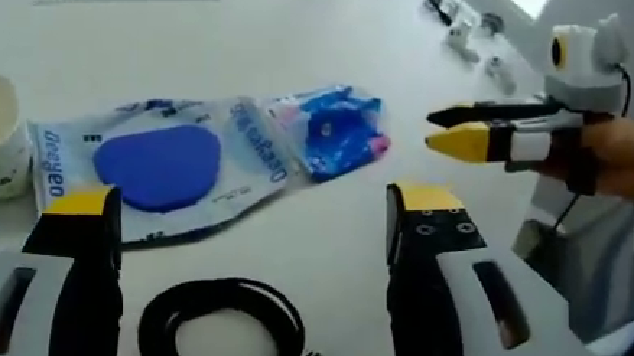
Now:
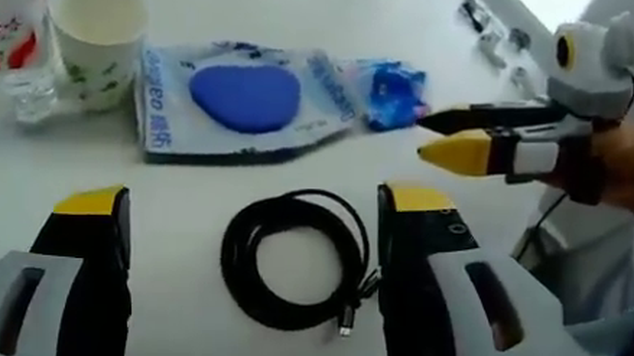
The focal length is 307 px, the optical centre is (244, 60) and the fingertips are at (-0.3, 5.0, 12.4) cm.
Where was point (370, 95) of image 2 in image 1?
[307, 143]
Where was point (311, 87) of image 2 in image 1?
[234, 144]
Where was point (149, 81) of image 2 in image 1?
[46, 167]
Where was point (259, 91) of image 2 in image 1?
[172, 159]
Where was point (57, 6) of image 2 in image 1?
out of view
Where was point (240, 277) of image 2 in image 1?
out of view
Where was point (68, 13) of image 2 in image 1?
out of view
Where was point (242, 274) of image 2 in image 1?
out of view
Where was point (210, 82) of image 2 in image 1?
[115, 158]
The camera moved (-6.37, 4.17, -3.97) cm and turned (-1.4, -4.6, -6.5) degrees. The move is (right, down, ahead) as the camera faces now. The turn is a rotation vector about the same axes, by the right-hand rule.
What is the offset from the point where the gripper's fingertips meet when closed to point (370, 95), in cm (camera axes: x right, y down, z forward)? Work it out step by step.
In image 1: (307, 143)
Lens distortion: small
Corrected for the turn = (307, 143) rotated by (1.4, 4.6, 6.5) degrees = (323, 145)
Parallax in y = 145 - 95 = 50 px
Pixels from centre = 145 - 60 = 85 px
Depth = (focal length * move down - pixels from centre * move ahead) / parallax = (307 * 4.17 - 85 * (-3.97)) / 50 = (1280.19 - (-337.45)) / 50 = 1617.64 / 50 = 32.4 cm
Right of the camera ≈ 14.2 cm
Down from the camera ≈ 3.9 cm
From the fingertips = (right, down, depth) - fingertips = (14.2, 3.9, 32.4) - (-0.3, 5.0, 12.4) = (14.5, -1.1, 20.0) cm
Between the fingers? no
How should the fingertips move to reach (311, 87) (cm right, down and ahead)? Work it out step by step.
In image 1: (234, 144)
Lens distortion: small
Corrected for the turn = (234, 144) rotated by (1.4, 4.6, 6.5) degrees = (250, 136)
Parallax in x = 250 - 311 = -61 px
Pixels from centre = 250 - 244 = 6 px
Depth = (focal length * move right - pixels from centre * move ahead) / parallax = (307 * (-6.37) - 6 * (-3.97)) / (-61) = (-1955.59 - (-23.82)) / (-61) = -1931.77 / (-61) = 31.7 cm
Right of the camera = (x - centre x) * depth / focal length = (311 - 244) * 31.7 / 307 = 6.9 cm
Down from the camera = (y - centre y) * depth / focal length = (87 - 60) * 31.7 / 307 = 2.8 cm
From the fingertips = (right, down, depth) - fingertips = (6.9, 2.8, 31.7) - (-0.3, 5.0, 12.4) = (7.2, -2.2, 19.3) cm
Between the fingers? no
